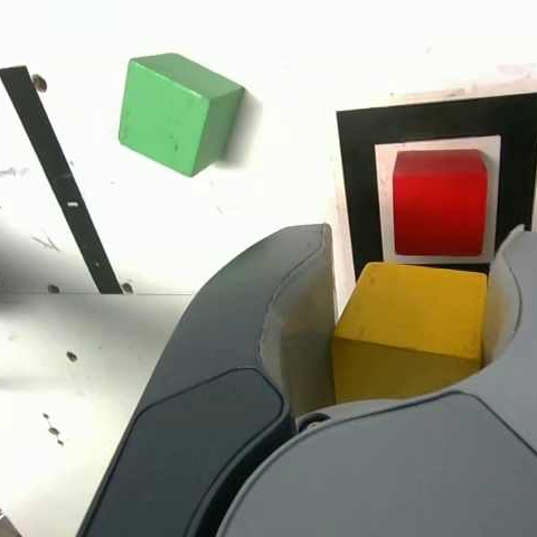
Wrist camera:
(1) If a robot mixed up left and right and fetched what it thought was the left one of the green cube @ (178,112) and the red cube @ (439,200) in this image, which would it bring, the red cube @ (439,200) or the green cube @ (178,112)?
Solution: The red cube.
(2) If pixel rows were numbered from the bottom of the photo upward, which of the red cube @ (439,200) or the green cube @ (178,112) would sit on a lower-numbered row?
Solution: The red cube.
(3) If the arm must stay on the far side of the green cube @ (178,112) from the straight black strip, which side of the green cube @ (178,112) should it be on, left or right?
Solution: Right.
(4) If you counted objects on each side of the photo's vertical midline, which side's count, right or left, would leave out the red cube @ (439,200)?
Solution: Left.
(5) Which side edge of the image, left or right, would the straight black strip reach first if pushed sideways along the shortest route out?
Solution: Left.
